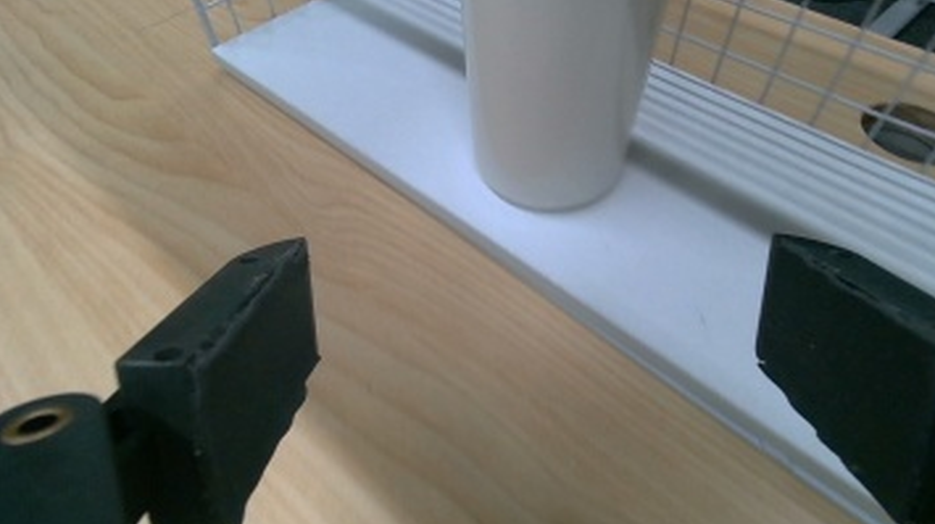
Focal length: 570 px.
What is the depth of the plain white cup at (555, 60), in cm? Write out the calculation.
Physical size ~ 6.2 cm
Endpoints: (467, 60), (649, 60)
Apparent size = 649 - 467 = 182 px
Depth = focal length * physical size / apparent size = 570 * 6.2 / 182 = 19.4 cm
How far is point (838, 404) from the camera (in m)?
0.071
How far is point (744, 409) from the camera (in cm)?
18.4
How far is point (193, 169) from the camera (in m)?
0.279
